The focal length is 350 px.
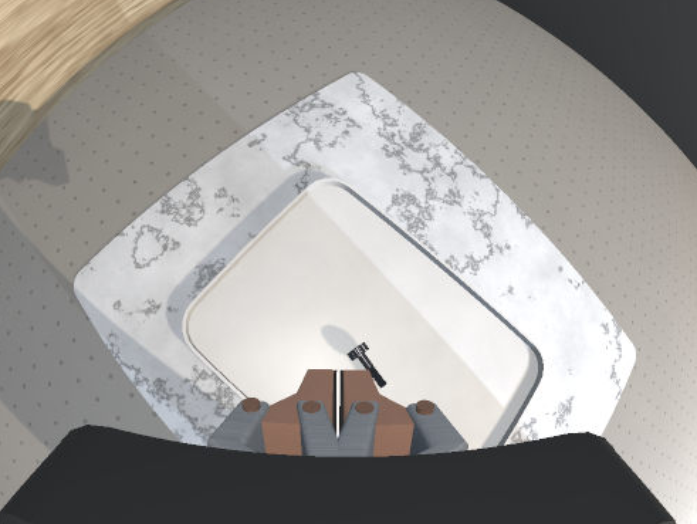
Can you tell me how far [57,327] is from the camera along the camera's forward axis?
0.685 feet

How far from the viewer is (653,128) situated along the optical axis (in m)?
0.439

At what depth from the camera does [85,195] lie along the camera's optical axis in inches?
9.69

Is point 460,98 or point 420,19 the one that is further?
point 420,19

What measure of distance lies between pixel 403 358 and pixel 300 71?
29.0 cm

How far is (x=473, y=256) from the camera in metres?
0.281

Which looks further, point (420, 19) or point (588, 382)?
point (420, 19)

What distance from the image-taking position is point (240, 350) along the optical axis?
22.7 centimetres

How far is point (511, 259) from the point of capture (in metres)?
0.287

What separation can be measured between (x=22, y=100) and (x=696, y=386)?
955 mm

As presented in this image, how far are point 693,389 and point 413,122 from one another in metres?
0.501

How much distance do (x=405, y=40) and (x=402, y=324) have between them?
1.108ft

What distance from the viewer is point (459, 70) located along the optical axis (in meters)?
0.363

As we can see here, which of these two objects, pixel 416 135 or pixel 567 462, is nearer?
pixel 567 462

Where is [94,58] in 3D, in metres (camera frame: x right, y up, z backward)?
(-0.355, 0.285, -0.342)

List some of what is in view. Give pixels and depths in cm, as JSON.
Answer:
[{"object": "tray", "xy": [374, 297], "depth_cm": 25.4}, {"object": "bolt", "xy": [366, 362], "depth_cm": 22.8}]

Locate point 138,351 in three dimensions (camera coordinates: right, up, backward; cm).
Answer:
(-15.1, -6.4, -21.6)

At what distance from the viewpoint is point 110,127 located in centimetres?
27.0
